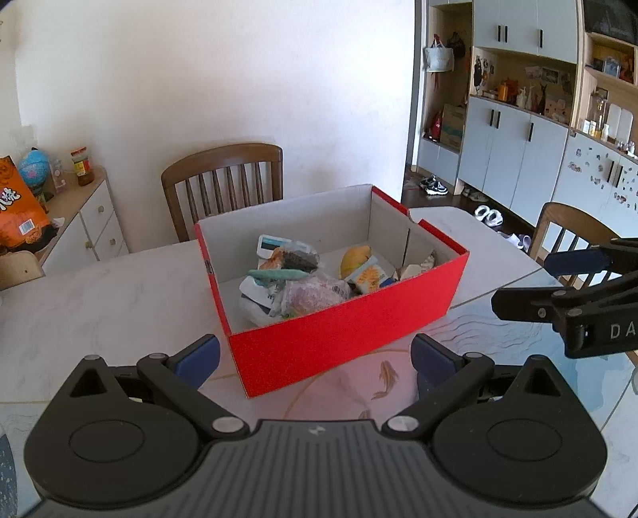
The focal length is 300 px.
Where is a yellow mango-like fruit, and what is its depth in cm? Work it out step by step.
Position in the image: (354, 258)
Endpoints: (339, 270), (368, 245)
Size in pixels = √((368 − 339)² + (270 − 245)²) = 38 px
Physical size ≈ 5.6 cm
Depth = focal length × physical size / size in pixels = 300 × 5.6 / 38 = 44.2 cm
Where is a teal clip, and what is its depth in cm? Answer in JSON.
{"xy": [279, 275], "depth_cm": 34.3}
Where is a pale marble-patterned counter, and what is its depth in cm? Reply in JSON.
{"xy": [100, 303], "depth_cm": 39.3}
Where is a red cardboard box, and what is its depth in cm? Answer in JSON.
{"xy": [343, 331], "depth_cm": 28.1}
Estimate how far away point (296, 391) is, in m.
0.299
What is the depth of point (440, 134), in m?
2.533
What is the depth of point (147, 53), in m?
0.710
